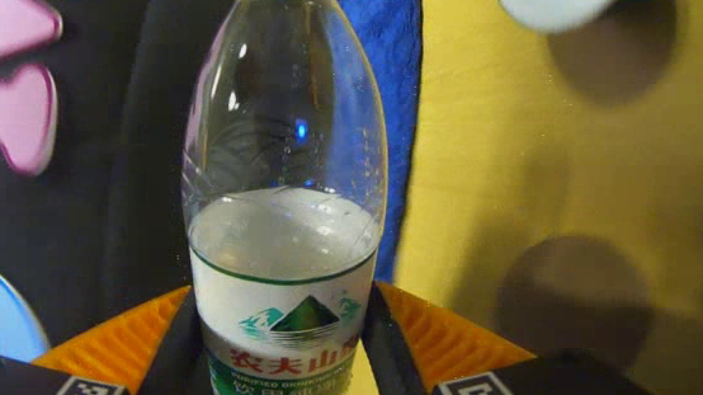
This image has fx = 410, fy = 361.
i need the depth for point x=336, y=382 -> 14.3 centimetres or so.
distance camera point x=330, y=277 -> The camera is 10.8 centimetres from point x=330, y=277.
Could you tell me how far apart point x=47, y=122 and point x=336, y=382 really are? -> Just about 38.7 centimetres.
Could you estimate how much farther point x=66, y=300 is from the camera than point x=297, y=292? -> by 26.0 centimetres
